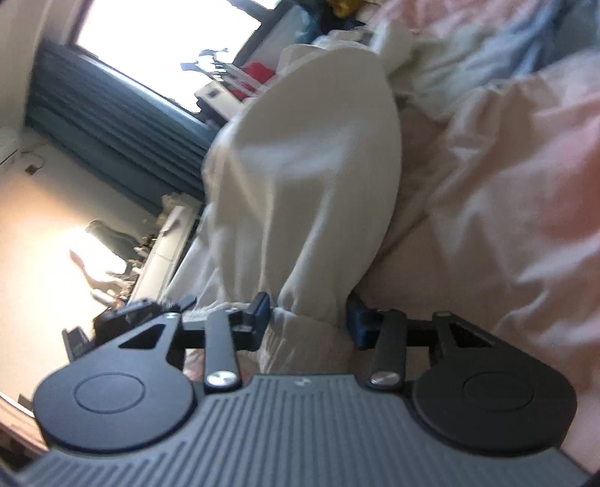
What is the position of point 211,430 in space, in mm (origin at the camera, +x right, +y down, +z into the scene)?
(-18, 37, 41)

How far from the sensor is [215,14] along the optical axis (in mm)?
1248

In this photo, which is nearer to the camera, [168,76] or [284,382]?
[284,382]

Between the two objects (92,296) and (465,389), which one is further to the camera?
(92,296)

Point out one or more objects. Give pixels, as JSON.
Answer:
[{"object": "white garment", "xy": [311, 157]}]

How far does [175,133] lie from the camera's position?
1.591 metres

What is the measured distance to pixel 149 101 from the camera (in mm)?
1455

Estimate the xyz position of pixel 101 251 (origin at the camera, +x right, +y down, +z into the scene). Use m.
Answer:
(-1.496, 0.119, 1.644)

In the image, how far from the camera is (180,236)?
160.5 centimetres

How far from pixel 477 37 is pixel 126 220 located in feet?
7.908

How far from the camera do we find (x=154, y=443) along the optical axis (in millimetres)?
34

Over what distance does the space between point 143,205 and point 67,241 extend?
2.390ft

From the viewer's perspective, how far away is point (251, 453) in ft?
0.121

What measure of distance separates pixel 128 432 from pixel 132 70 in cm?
219.7

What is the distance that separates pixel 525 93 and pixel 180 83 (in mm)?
1982

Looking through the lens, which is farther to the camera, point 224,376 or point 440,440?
point 224,376

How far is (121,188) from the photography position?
76.60 inches

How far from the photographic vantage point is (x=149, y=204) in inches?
79.05
